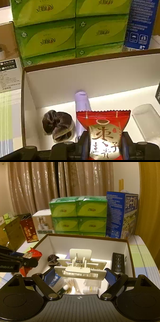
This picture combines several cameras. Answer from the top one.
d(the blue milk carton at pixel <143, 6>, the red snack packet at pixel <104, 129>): 36.6 cm
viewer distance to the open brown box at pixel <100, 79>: 37.2 cm
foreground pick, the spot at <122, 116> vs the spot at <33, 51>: The spot at <122, 116>
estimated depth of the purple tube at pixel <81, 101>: 36.3 cm
